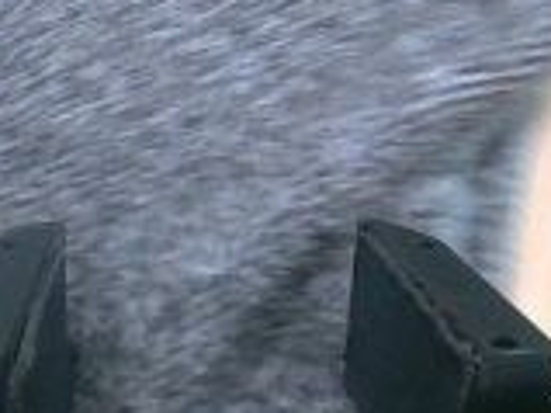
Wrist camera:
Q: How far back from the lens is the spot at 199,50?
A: Around 12.3 centimetres
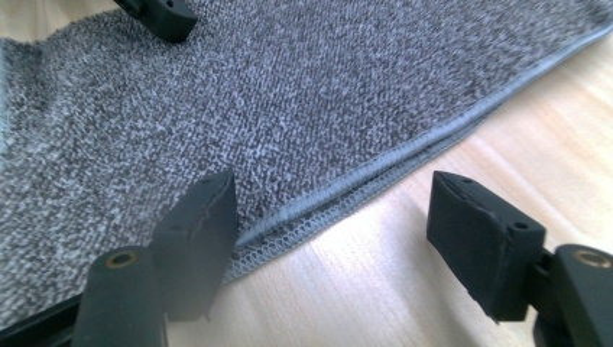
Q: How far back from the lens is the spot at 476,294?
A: Around 7.2 centimetres
